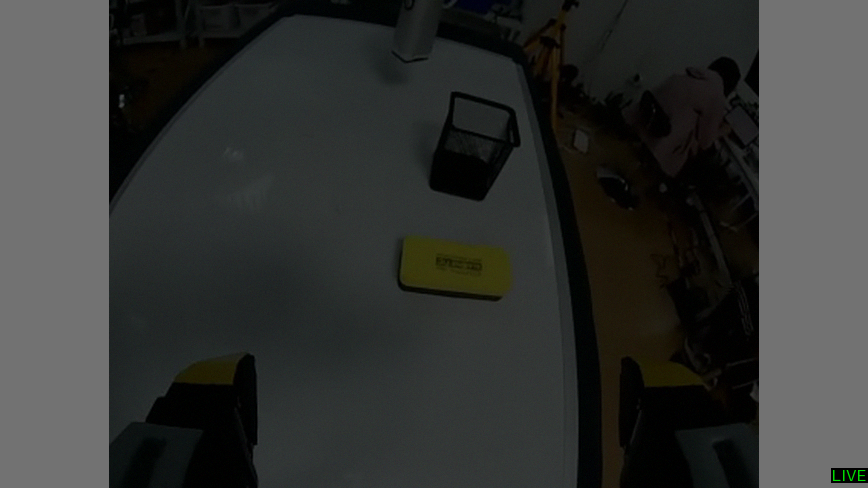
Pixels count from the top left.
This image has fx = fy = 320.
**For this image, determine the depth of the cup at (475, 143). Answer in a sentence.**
From the viewpoint of this photo, the cup at (475, 143) is 318 mm away.

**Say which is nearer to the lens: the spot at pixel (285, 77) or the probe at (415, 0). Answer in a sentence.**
Between the spot at pixel (285, 77) and the probe at (415, 0), the one that comes first in depth is the probe at (415, 0).

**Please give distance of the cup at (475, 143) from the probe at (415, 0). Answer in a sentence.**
Taking depth into account, the cup at (475, 143) and the probe at (415, 0) are 210 mm apart.

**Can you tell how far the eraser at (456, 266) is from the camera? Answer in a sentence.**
Along the camera's viewing axis, the eraser at (456, 266) is 304 mm out.

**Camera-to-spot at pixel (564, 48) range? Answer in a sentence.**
From the lens, the spot at pixel (564, 48) is about 1929 mm away.

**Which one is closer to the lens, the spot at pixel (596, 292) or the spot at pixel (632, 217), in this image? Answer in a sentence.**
Out of the spot at pixel (596, 292) and the spot at pixel (632, 217), closest to the camera is the spot at pixel (596, 292).

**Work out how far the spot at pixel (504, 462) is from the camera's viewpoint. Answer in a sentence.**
Seen from the camera, the spot at pixel (504, 462) lies at a depth of 238 mm.

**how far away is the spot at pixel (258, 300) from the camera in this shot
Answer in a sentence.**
The photo places the spot at pixel (258, 300) at a depth of 265 mm.

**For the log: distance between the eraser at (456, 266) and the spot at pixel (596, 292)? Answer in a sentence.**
The eraser at (456, 266) and the spot at pixel (596, 292) are 1326 mm apart.

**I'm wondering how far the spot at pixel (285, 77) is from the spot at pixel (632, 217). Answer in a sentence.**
A string stretched from the spot at pixel (632, 217) to the spot at pixel (285, 77) would measure 1985 mm.

